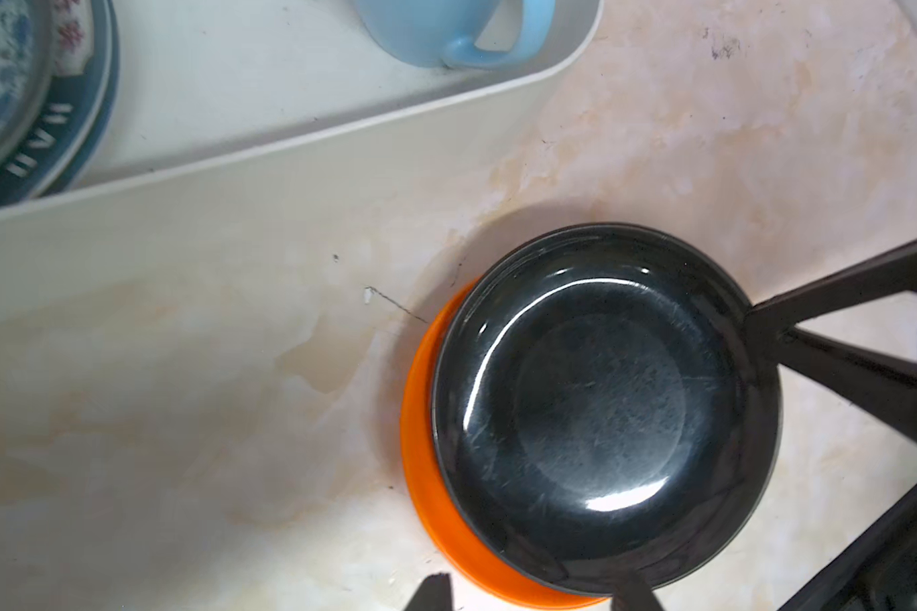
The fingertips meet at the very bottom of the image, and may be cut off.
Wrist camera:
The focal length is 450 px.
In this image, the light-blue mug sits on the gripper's left.
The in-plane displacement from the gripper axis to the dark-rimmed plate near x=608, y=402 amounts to 1.6 inches right and 1.0 inches down.
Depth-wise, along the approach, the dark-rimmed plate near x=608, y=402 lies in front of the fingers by 4.4 inches.
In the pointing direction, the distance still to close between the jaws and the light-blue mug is 6.6 inches.
